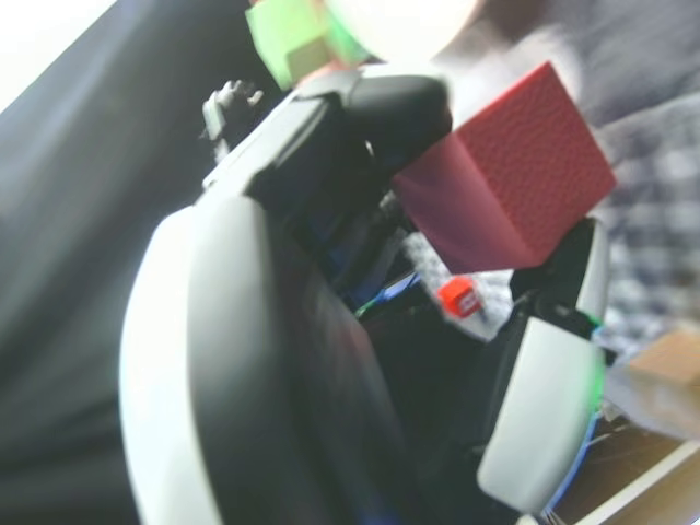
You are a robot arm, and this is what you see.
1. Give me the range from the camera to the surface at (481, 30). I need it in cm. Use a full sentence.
The depth of the surface at (481, 30) is 13.5 cm.
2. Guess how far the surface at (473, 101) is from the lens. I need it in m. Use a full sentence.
Along the camera's viewing axis, the surface at (473, 101) is 0.163 m out.
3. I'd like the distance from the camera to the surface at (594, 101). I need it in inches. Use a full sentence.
The camera sees the surface at (594, 101) at a depth of 4.5 in.
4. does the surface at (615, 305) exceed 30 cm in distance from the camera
No
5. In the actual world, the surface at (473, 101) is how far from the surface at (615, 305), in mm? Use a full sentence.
Taking depth into account, the surface at (473, 101) and the surface at (615, 305) are 110 mm apart.
